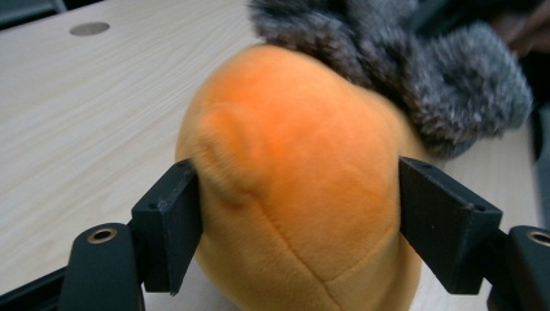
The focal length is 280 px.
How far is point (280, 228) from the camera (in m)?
0.076
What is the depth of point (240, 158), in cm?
7.6
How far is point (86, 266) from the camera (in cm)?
5.4
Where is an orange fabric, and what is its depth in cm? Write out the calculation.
Pixel: (295, 139)
Endpoints: (198, 176), (397, 179)
Size in pixels = sqrt((397 - 198)^2 + (179 - 176)^2) = 199 px
Actual size ≈ 6.0 cm
Depth = focal length * actual size / size in pixels = 280 * 6.0 / 199 = 8.4 cm
